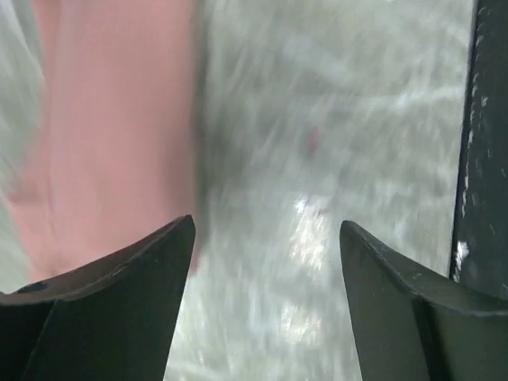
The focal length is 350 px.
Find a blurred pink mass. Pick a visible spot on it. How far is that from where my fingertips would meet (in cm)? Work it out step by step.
Where the fingertips would meet: at (265, 227), depth ~ 14.9 cm
Blurred pink mass: at (110, 102), depth ~ 25.3 cm
Forward = object depth - fingertip depth = 25.3 - 14.9 = 10.4 cm
Right of the fingertips ~ -11.7 cm
Down from the fingertips ~ -7.8 cm
Distance = sqrt(forward**2 + right**2 + down**2) = sqrt(10.4**2 + (-11.7)**2 + (-7.8)**2) = 17.5 cm
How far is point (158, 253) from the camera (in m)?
0.108
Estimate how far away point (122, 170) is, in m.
0.257
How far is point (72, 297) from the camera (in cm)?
6.7
